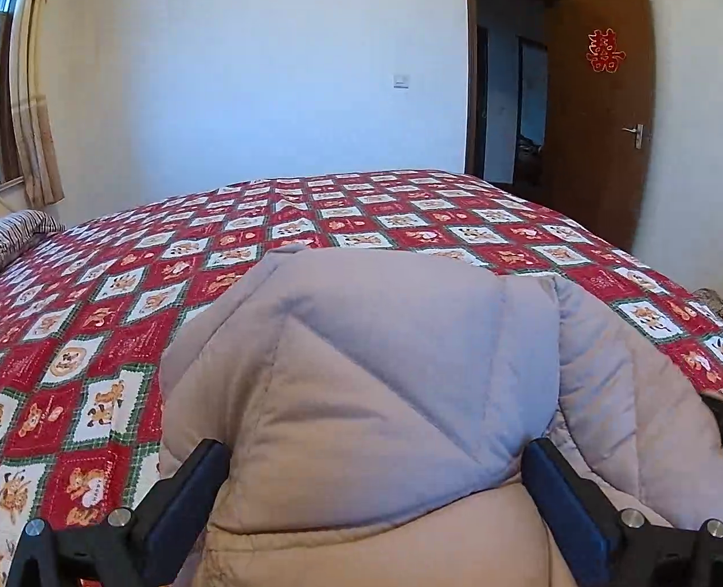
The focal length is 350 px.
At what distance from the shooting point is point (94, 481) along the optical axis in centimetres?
17.0

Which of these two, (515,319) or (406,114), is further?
(406,114)

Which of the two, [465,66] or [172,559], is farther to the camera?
[465,66]

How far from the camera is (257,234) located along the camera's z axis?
60.3 cm

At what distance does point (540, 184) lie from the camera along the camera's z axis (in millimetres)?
2560

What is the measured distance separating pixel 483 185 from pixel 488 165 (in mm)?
3220

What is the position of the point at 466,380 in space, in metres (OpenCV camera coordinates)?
(0.028, 0.023, 0.089)

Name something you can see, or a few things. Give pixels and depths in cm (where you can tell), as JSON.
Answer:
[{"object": "door", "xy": [598, 117], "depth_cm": 174.9}, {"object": "puffy quilted beige coat", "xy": [398, 381], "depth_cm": 8.6}, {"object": "red paper ornament", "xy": [604, 51]}]

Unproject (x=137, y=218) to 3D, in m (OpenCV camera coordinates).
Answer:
(-0.670, -0.249, 0.899)

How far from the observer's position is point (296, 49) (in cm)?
163.2

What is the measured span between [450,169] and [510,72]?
2.442 metres

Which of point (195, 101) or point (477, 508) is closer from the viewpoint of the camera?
point (477, 508)

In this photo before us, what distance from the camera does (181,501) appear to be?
0.066m

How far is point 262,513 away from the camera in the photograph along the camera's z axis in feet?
0.239

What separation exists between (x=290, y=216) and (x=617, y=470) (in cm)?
66.2

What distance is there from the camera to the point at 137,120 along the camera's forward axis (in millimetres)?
1548

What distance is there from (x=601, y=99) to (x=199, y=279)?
8.254 ft

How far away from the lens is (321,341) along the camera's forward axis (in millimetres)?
92
